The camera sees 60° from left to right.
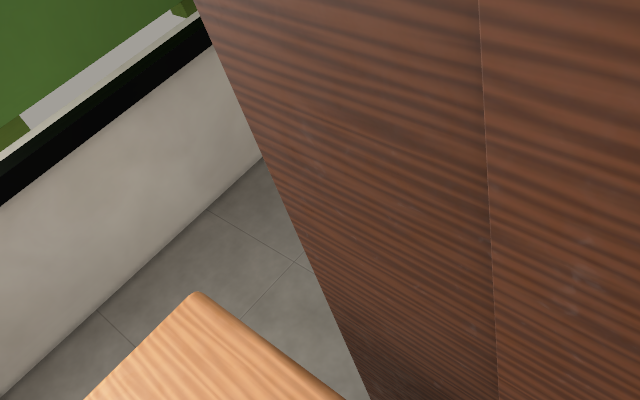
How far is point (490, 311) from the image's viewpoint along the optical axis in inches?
27.43

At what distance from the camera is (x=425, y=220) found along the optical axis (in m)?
0.651

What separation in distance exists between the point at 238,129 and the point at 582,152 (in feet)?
6.924

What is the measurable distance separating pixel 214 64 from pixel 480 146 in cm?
185.1

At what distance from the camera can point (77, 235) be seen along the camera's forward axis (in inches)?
79.55

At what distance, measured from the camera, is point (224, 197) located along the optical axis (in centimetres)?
245.6

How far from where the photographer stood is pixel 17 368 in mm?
2035

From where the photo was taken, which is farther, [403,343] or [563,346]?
[403,343]

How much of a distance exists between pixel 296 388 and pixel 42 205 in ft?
4.346

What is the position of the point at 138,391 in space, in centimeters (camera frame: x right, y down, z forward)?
(-33.5, 35.4, 103.1)

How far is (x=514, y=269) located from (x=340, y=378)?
130.8cm

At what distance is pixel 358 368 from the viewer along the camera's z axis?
4.354 feet

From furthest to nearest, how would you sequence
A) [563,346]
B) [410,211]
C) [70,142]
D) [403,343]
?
[70,142] → [403,343] → [410,211] → [563,346]

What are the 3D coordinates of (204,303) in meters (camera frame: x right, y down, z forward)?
(-0.234, 0.210, 1.132)

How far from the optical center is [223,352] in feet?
3.417

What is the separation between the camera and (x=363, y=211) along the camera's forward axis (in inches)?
29.21

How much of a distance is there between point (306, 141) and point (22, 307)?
5.513 ft

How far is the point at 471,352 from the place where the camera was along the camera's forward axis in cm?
82.2

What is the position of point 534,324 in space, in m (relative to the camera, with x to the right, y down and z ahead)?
(0.226, 0.131, 0.587)

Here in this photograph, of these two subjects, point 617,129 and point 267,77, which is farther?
point 267,77

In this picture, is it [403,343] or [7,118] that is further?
[7,118]

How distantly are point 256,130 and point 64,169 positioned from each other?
53.11 inches

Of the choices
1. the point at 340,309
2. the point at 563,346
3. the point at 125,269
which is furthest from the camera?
the point at 125,269
